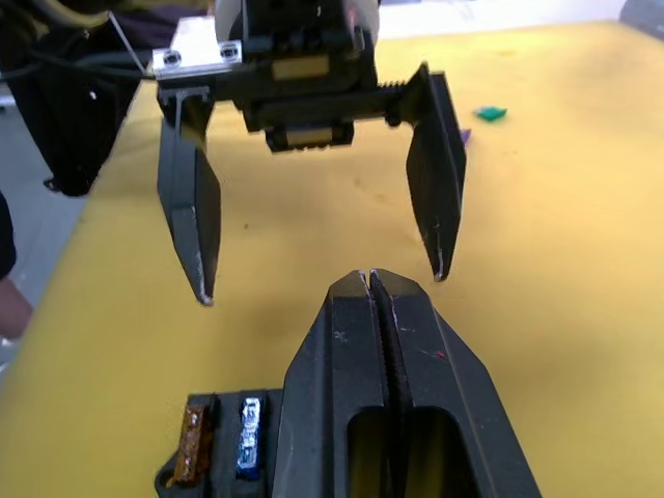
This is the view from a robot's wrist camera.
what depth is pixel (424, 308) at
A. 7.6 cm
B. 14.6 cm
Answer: A
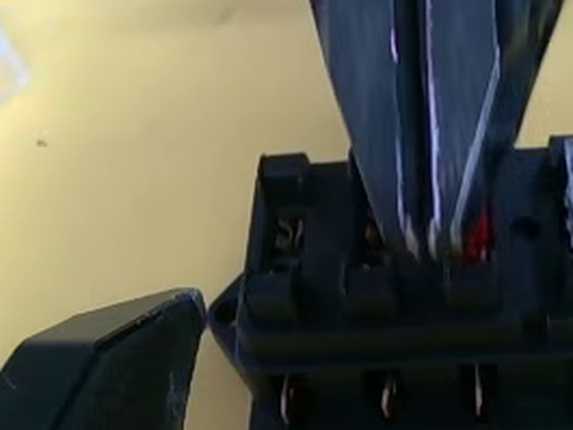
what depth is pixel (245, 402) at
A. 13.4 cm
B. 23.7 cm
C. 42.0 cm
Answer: A
